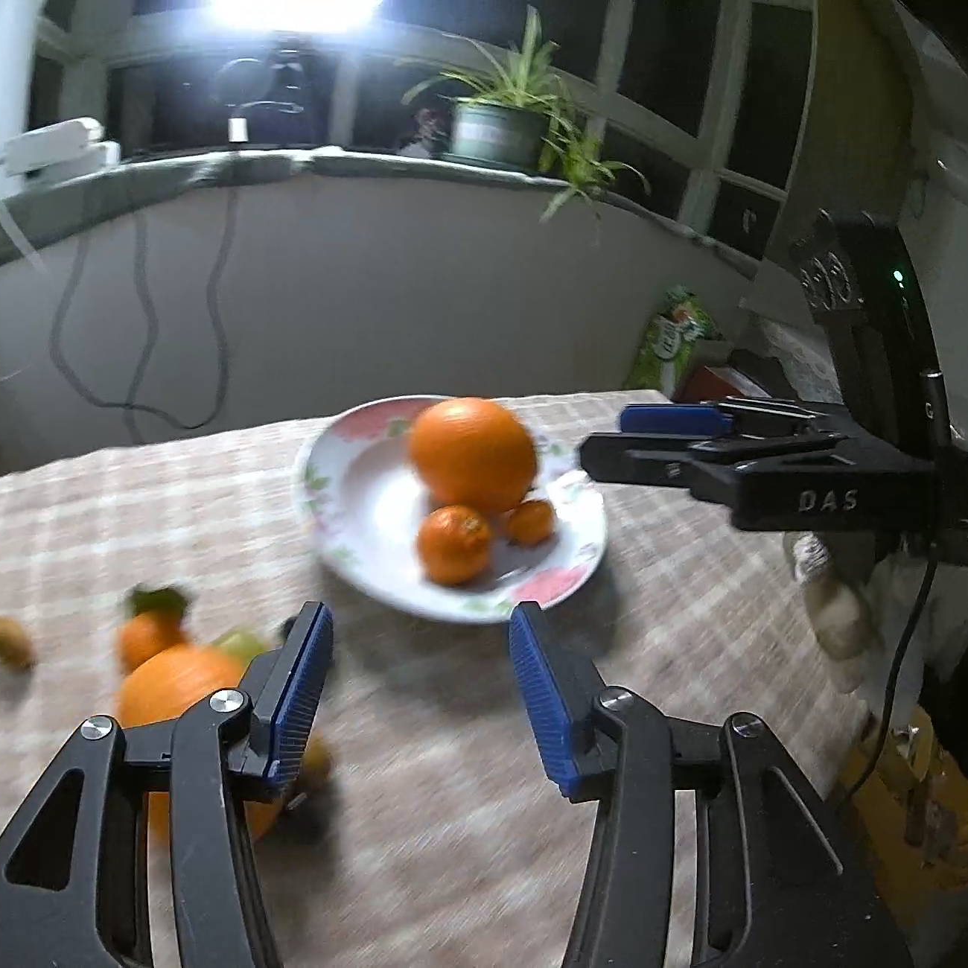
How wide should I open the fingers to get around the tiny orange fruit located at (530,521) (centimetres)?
Roughly 3.0 centimetres.
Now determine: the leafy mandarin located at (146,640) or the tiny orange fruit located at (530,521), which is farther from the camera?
The tiny orange fruit is further.
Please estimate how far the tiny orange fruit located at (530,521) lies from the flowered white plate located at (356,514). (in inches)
That's roughly 3.9 inches.
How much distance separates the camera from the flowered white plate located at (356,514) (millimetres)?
253 millimetres.
